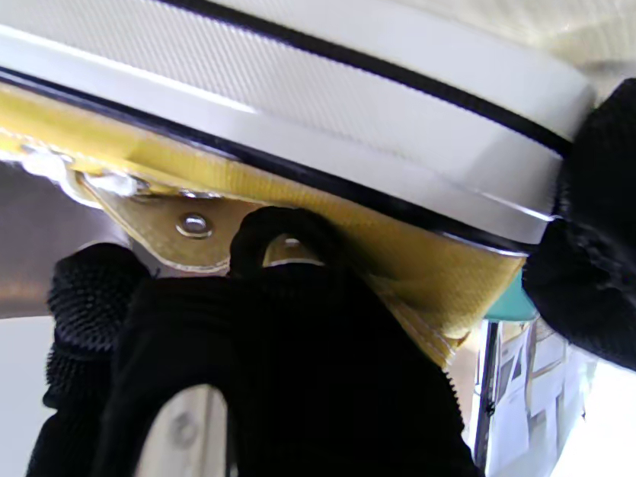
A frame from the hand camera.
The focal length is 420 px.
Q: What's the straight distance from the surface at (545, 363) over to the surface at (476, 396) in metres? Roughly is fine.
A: roughly 0.7 metres
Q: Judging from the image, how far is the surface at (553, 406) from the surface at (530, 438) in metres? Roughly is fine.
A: roughly 0.3 metres
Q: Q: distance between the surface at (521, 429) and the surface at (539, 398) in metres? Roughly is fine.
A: roughly 0.2 metres
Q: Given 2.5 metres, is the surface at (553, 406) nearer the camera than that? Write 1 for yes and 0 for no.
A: 1
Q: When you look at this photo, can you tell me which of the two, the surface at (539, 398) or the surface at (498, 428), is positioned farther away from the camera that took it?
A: the surface at (539, 398)
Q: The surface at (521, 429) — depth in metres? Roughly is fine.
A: roughly 1.4 metres
